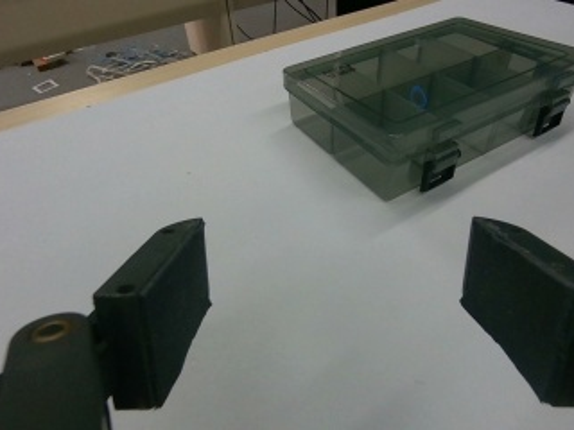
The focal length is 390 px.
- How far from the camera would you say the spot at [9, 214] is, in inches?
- Estimated at 10.1 in.
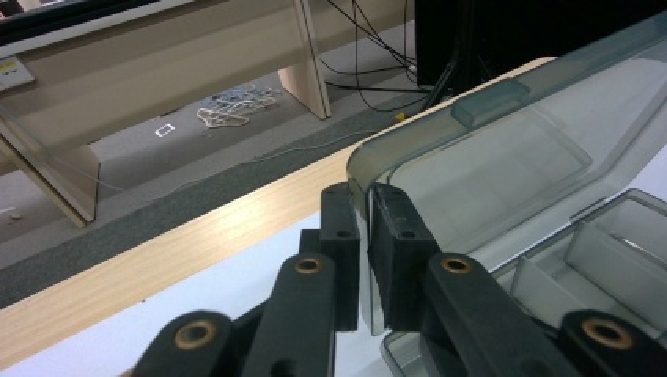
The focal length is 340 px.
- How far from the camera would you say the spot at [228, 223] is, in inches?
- Estimated at 14.1 in.
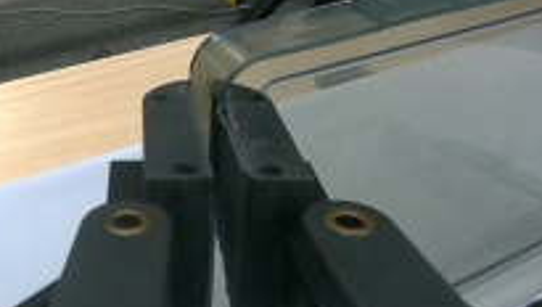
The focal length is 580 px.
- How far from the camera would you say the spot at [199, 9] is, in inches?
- Estimated at 62.5 in.
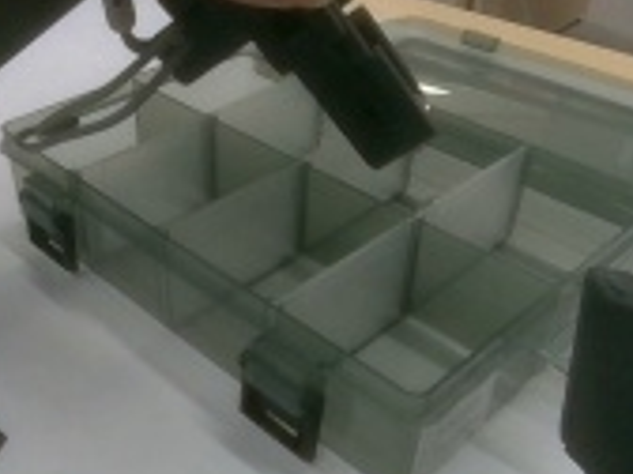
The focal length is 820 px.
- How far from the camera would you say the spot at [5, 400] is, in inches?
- Estimated at 9.5 in.
